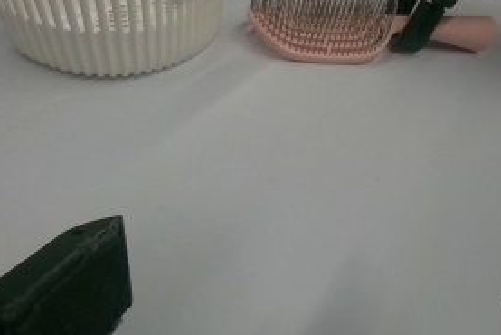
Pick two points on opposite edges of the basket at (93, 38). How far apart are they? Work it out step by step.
Physical size ≈ 12.7 cm
Opposite edges: (8, 32), (216, 32)
Size in pixels = 216 - 8 = 208 px
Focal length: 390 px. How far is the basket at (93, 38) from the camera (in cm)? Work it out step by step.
Depth = focal length × physical size / size in pixels = 390 × 12.7 / 208 = 23.8 cm
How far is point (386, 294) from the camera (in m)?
0.178
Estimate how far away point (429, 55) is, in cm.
34.7
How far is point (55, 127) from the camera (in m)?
0.213
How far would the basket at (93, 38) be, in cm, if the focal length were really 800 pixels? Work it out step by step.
Depth = focal length × physical size / size in pixels = 800 × 12.7 / 208 = 48.8 cm
